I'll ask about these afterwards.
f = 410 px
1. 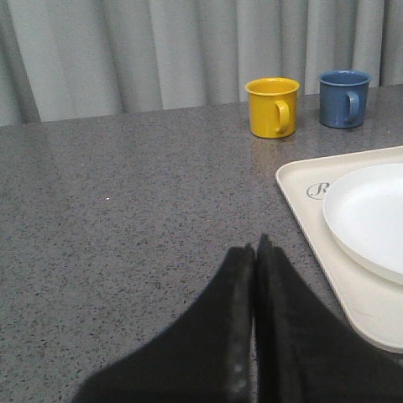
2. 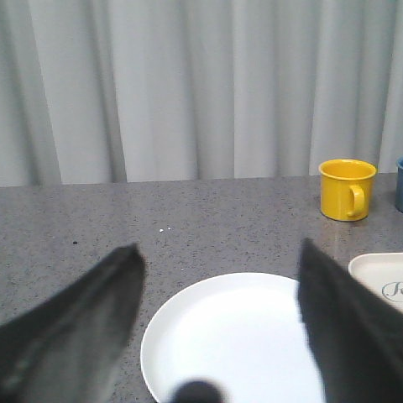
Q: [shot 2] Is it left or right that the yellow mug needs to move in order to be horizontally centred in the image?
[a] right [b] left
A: [b]
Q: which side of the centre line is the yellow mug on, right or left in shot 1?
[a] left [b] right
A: [b]
